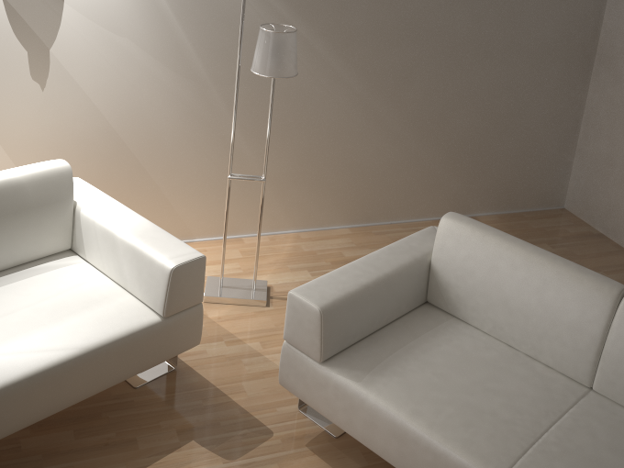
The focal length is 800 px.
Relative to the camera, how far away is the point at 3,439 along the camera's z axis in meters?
2.95

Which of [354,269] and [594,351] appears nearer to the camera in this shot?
[594,351]

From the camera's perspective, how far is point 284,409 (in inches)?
127

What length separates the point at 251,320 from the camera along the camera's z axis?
3.74 metres

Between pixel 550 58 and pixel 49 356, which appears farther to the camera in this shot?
pixel 550 58

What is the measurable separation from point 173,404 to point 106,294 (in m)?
0.49

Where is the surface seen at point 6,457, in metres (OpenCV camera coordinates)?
(-1.02, 0.73, 2.88)

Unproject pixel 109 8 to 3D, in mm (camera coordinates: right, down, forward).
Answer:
(-938, -1030, 3597)

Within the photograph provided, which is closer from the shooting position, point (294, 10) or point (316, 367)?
point (316, 367)

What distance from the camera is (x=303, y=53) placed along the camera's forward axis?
13.3 feet

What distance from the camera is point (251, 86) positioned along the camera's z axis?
4.05m

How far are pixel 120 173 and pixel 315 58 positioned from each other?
3.76 ft

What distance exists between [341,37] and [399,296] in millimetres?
1602

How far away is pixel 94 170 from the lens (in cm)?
394

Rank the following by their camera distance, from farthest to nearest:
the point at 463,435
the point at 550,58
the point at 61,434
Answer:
1. the point at 550,58
2. the point at 61,434
3. the point at 463,435

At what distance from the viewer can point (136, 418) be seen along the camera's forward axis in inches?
122

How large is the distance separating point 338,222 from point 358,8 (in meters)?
1.24

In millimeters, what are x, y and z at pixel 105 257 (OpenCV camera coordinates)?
(-797, 85, 3180)

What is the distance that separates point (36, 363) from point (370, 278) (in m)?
1.17

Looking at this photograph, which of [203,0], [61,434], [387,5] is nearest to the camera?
[61,434]

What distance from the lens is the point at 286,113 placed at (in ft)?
13.8

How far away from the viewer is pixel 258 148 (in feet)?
13.9

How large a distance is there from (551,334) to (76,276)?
5.78ft
